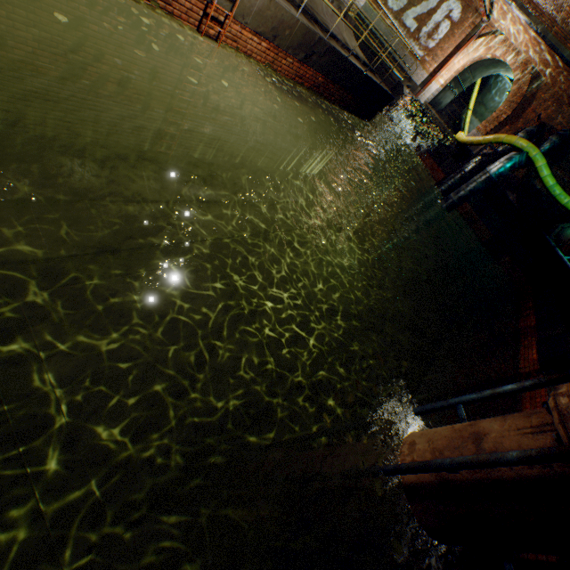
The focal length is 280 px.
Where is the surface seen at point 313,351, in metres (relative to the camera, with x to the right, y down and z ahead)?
(0.89, 2.09, 8.99)

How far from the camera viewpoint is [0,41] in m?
4.39

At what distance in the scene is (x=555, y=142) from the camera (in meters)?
12.9

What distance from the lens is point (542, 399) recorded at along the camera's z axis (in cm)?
612

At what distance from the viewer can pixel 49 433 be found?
445 centimetres

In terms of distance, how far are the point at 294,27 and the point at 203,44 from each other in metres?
2.23

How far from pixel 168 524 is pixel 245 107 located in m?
9.52

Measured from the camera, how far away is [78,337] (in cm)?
547

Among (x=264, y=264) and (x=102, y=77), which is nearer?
(x=102, y=77)

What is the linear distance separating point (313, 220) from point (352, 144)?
7814 millimetres

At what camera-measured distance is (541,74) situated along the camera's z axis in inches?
527

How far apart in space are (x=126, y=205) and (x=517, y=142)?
15238 millimetres

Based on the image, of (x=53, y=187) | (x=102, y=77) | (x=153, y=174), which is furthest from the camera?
(x=153, y=174)

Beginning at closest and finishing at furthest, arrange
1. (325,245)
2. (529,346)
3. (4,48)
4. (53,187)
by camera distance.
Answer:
(4,48), (53,187), (529,346), (325,245)

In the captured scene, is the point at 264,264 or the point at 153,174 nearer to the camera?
the point at 153,174

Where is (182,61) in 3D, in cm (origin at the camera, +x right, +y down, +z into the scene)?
(-218, -474, 603)

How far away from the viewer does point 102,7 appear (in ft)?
15.3

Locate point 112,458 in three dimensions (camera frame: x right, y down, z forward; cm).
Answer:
(-295, 296, 487)

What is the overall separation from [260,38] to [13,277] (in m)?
7.13

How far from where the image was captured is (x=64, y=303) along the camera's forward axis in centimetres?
557

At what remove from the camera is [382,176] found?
16984 millimetres

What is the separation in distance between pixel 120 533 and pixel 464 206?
57.2ft

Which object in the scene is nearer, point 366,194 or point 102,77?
point 102,77
